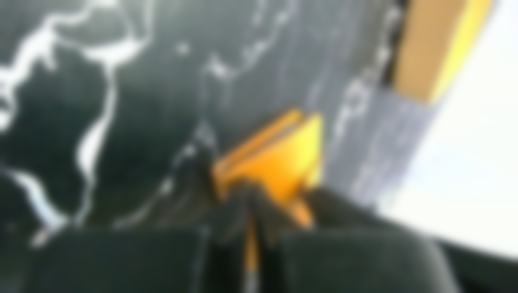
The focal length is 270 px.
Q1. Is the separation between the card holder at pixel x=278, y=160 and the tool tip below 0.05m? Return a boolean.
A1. true

